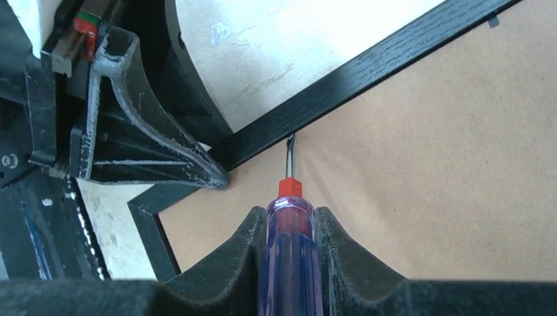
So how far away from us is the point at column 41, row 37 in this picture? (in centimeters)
13.1 centimeters
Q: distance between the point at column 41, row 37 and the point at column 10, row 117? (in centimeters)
27.6 centimeters
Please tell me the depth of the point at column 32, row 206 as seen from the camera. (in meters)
0.351 meters
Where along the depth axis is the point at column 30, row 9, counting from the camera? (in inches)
4.8 inches
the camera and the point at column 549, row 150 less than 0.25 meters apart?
Yes
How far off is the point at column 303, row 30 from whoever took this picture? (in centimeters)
24.7 centimeters
